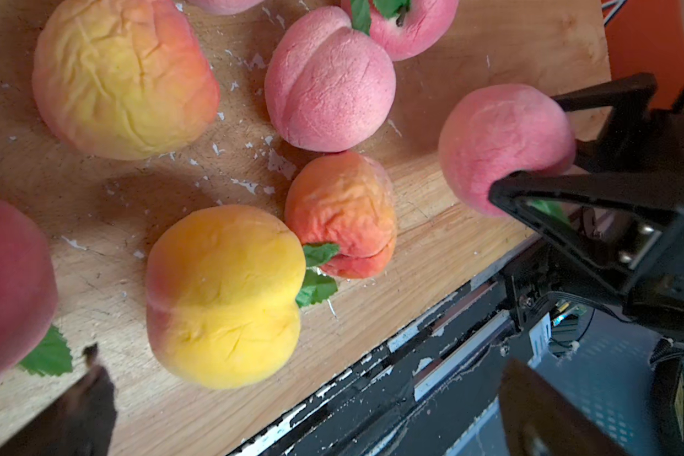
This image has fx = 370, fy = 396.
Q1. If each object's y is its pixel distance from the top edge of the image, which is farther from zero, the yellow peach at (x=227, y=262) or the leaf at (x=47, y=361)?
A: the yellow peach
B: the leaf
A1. B

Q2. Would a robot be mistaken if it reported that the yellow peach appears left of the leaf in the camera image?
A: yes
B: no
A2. A

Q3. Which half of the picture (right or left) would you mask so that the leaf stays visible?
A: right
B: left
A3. A

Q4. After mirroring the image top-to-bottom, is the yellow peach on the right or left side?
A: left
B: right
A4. A

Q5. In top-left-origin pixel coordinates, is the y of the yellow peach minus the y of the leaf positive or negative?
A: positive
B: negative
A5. B

